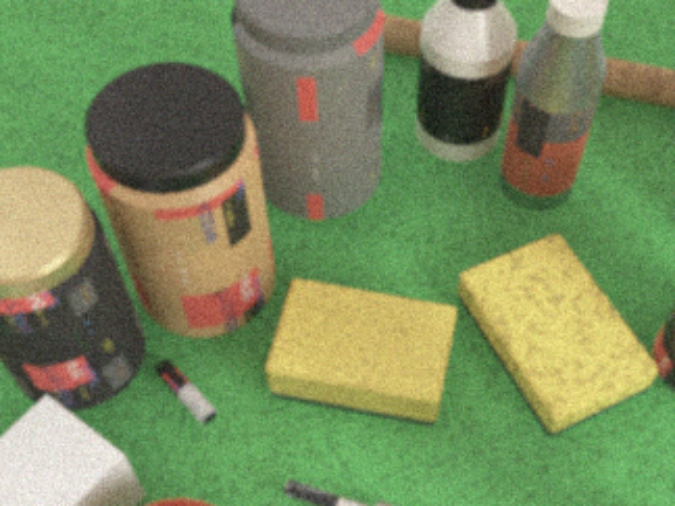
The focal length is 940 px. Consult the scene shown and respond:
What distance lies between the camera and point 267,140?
0.551 meters

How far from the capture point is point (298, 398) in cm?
52.3

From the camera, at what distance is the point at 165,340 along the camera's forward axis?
554 mm

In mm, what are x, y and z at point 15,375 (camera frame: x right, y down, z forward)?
(-167, 65, 503)

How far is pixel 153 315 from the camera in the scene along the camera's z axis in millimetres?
548

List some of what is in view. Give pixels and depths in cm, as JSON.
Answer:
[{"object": "bottle", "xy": [555, 98], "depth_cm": 52.4}, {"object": "battery", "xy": [186, 392], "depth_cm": 52.2}]

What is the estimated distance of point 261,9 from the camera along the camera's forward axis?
1.611 ft

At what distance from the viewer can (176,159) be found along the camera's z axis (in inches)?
17.45

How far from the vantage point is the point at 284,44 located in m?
0.487

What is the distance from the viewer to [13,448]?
0.459m
